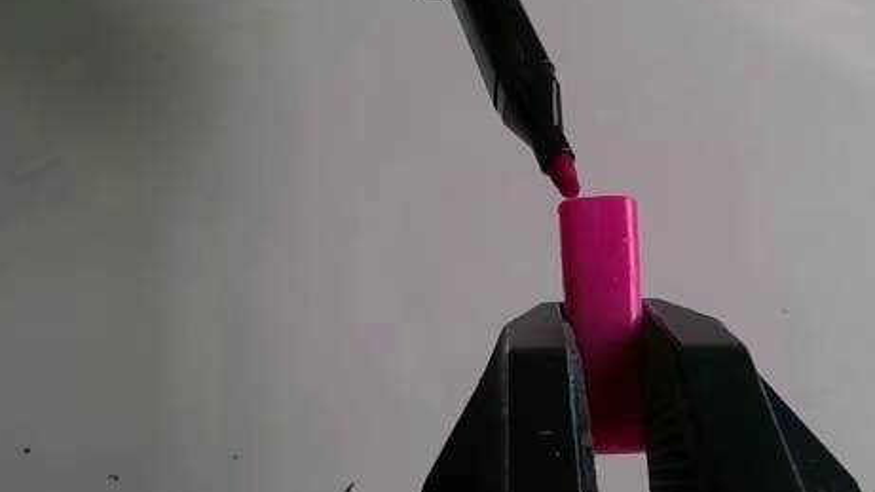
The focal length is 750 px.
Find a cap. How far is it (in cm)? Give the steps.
Location: (600, 293)
Opposite edges: (597, 196), (614, 452)
Span in the image = √((614 − 597)² + (452 − 196)²) = 257 px
Actual span ≈ 3.3 cm
Distance = focal length × actual span / span in the image = 750 × 3.3 / 257 = 9.6 cm
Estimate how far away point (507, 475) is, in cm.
6.5
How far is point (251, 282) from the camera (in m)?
0.182
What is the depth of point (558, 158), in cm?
11.6
